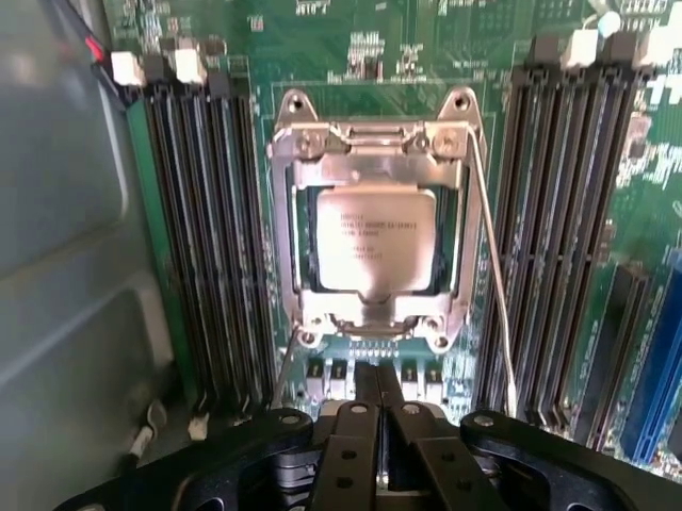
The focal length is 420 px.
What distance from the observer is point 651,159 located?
0.14 m

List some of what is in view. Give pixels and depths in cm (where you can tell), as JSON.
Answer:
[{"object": "thin wire lever", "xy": [499, 289]}, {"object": "motherboard socket", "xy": [286, 245], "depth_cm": 16.5}, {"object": "cpu", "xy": [375, 241], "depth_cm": 15.4}]

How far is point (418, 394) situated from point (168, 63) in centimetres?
15.9

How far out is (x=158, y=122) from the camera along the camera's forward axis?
14.9 cm

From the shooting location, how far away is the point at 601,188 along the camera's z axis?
0.14m

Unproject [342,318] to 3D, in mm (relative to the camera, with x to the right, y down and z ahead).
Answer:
(1, 24, 174)

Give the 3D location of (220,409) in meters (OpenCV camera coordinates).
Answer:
(-0.056, 0.069, 0.193)

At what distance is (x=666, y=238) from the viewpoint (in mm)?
153

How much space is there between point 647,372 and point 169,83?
0.21 metres

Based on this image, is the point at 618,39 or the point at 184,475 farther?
the point at 618,39

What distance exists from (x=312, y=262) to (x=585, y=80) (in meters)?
0.11

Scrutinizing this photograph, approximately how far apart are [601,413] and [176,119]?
8.17 inches

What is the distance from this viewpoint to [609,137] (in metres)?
0.14

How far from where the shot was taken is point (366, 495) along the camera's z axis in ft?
0.23

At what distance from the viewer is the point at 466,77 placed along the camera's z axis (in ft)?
0.45

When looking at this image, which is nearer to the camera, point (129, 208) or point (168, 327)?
point (129, 208)

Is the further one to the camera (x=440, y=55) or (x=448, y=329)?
(x=448, y=329)

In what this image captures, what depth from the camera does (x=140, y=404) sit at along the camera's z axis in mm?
177
